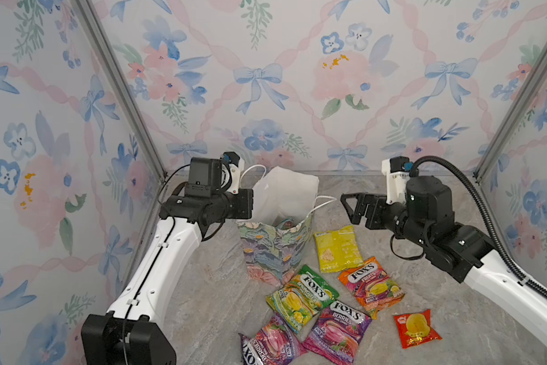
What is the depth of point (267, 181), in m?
0.882
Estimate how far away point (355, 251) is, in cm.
99.6
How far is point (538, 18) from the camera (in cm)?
85.5
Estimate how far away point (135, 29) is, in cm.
88.0
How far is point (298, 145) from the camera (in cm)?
118.4
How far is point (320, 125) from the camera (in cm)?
111.7
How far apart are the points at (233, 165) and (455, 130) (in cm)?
79.4
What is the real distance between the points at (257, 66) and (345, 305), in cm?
71.3
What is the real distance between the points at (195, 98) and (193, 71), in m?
0.086
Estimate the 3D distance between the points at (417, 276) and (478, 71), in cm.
61.9
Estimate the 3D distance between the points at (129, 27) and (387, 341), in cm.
105.6
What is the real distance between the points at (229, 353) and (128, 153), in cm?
68.8
